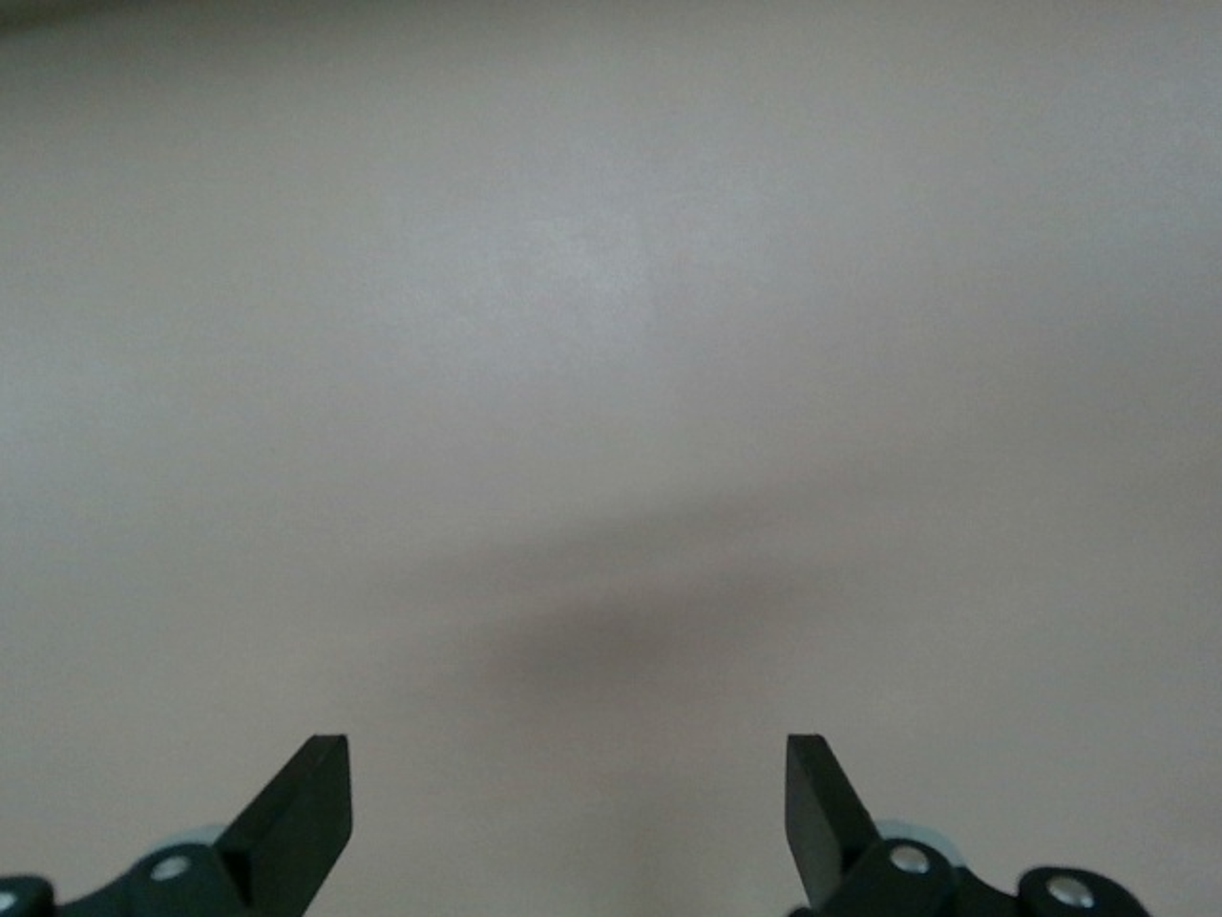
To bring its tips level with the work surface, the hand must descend 422 millimeters.
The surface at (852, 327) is 0 millimeters above the work surface.
